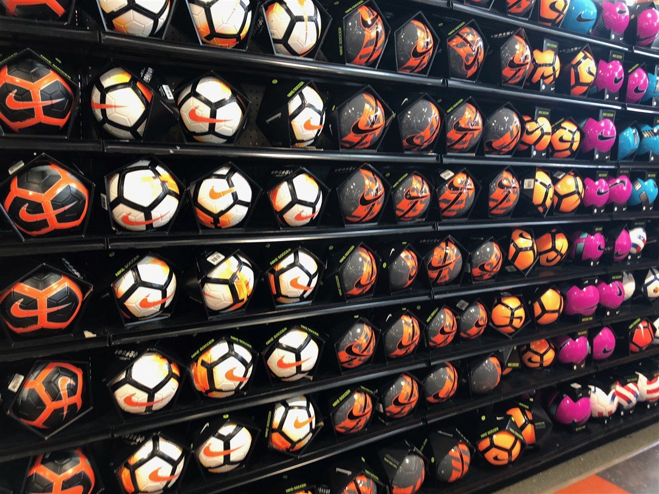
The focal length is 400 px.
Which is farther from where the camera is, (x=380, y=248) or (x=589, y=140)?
(x=589, y=140)

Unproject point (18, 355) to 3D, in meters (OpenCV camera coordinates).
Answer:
(-1.14, 0.40, 1.47)

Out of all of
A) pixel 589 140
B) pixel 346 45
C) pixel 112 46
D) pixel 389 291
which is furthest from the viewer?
pixel 589 140

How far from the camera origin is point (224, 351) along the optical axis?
6.01ft

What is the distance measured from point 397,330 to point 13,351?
173cm

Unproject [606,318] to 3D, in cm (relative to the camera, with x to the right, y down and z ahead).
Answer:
(212, 55, 308)

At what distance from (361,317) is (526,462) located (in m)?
1.60

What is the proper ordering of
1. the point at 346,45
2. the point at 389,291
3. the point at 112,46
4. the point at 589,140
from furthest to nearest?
1. the point at 589,140
2. the point at 389,291
3. the point at 346,45
4. the point at 112,46

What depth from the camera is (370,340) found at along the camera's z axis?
2.18m

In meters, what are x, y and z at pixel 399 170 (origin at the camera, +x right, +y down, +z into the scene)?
(0.41, -0.45, 2.35)

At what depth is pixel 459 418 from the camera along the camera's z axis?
2.74m

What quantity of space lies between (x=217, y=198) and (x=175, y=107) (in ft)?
1.29

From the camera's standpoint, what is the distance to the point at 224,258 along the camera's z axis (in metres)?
1.78

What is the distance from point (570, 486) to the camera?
260 cm

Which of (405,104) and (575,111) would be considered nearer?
(405,104)

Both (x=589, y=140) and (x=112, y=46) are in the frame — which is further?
(x=589, y=140)

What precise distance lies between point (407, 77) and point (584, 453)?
2915mm

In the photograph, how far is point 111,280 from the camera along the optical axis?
5.39 feet

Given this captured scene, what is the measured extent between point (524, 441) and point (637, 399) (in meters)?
1.36

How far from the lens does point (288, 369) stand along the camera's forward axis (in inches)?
77.9

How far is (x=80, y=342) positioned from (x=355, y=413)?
1.37 meters

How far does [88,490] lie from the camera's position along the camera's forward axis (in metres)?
1.64

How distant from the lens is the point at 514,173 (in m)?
2.54
